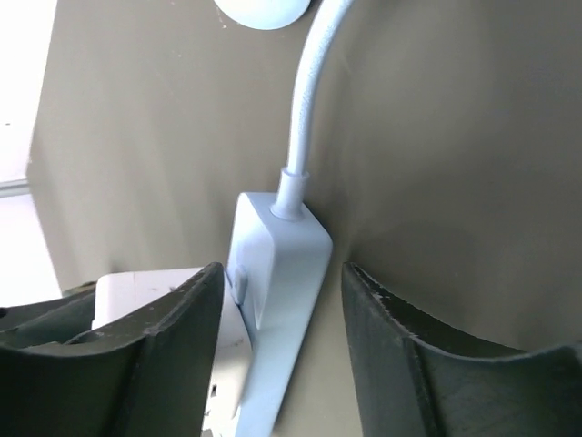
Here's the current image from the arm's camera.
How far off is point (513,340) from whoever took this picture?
~0.108 m
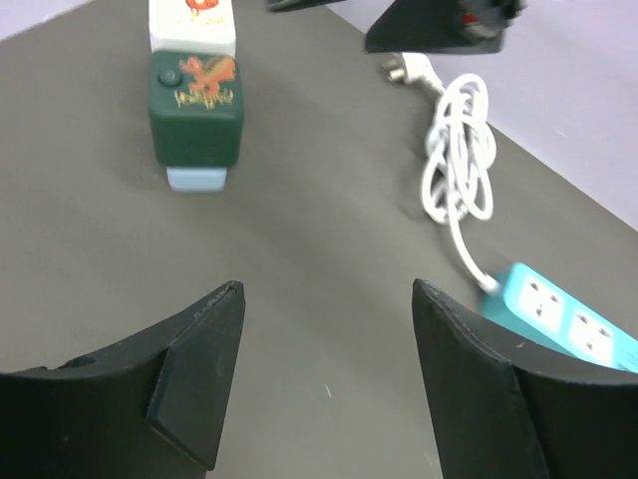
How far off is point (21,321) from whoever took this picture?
~0.234 m
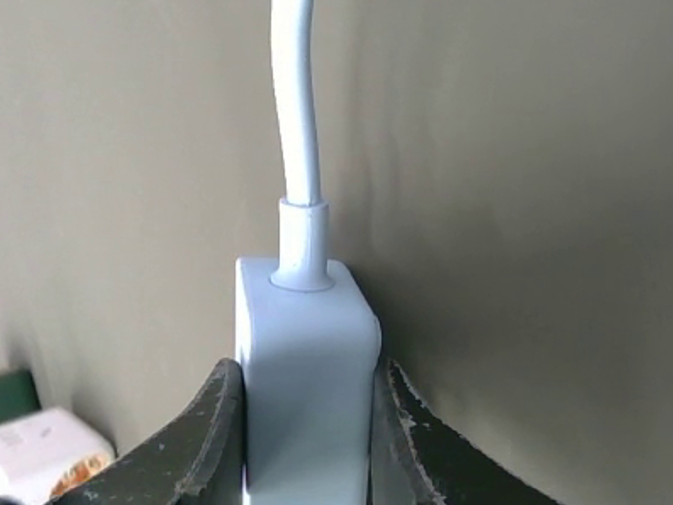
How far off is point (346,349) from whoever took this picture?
~0.123 m
